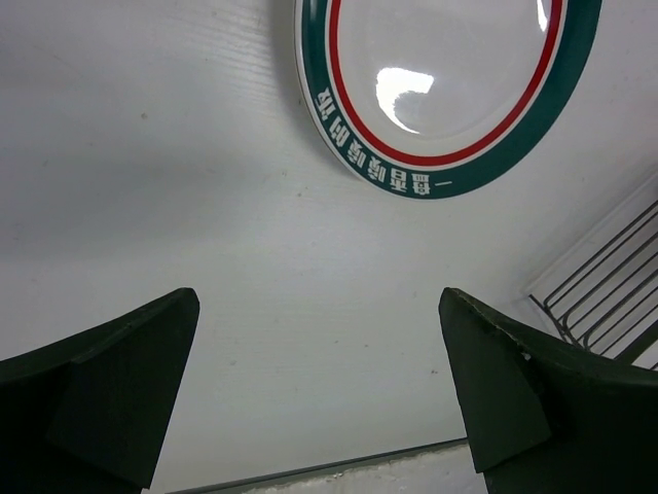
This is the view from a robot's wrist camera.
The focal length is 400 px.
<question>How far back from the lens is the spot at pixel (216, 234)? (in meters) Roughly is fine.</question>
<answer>0.25 m.</answer>
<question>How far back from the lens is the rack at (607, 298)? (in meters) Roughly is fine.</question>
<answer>0.45 m.</answer>
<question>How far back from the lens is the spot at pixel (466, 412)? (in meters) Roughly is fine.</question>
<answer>0.12 m.</answer>
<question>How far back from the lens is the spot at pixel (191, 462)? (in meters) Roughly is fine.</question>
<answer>0.34 m.</answer>
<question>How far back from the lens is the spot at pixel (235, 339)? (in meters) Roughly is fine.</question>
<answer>0.30 m.</answer>
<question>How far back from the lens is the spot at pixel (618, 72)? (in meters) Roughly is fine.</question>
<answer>0.31 m.</answer>
